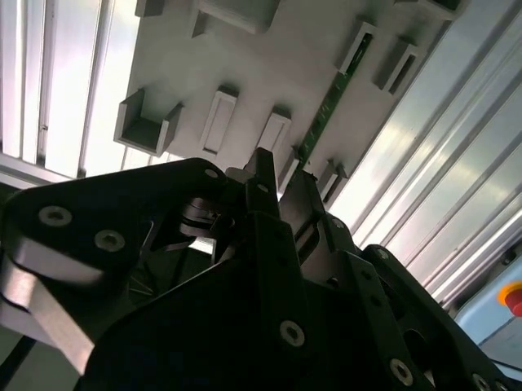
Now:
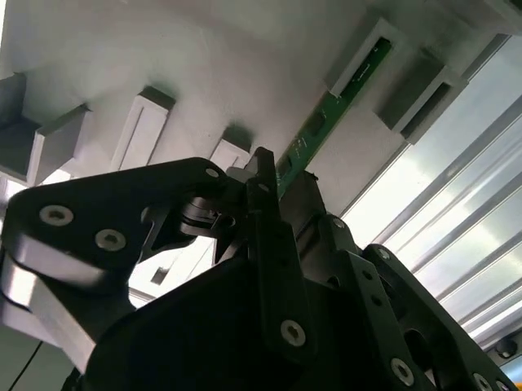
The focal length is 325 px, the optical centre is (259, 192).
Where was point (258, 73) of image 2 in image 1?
[291, 67]
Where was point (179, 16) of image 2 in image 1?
[239, 38]
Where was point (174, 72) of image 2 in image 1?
[238, 74]
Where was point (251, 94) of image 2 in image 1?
[288, 81]
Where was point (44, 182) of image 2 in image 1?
[150, 163]
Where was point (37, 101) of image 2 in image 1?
[150, 105]
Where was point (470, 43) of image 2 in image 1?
[428, 27]
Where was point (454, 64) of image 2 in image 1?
[420, 42]
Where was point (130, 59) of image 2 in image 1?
[210, 69]
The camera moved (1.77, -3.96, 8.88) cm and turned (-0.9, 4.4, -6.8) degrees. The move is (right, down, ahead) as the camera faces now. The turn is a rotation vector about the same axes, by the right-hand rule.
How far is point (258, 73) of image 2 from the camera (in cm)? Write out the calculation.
Same point in image 1: (291, 67)
Lens distortion: small
Without the rotation = (291, 67) rotated by (0.9, -4.4, 6.8) degrees = (281, 65)
Disparity in x = 281 - 258 = 23 px
Pixels from centre = 281 - 259 = 22 px
Depth = (focal length · move right - pixels from centre · move ahead) / disparity = (325 · 1.77 - 22 · 8.88) / 23 = (575.25 - 195.36) / 23 = 379.89 / 23 = 16.5 cm
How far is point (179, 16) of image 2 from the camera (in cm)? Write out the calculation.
Same point in image 1: (239, 38)
Lens distortion: small
Without the rotation = (239, 38) rotated by (0.9, -4.4, 6.8) degrees = (233, 28)
Disparity in x = 233 - 179 = 54 px
Pixels from centre = 233 - 259 = -26 px
Depth = (focal length · move right - pixels from centre · move ahead) / disparity = (325 · 1.77 - (-26) · 8.88) / 54 = (575.25 - (-230.88)) / 54 = 806.13 / 54 = 14.9 cm
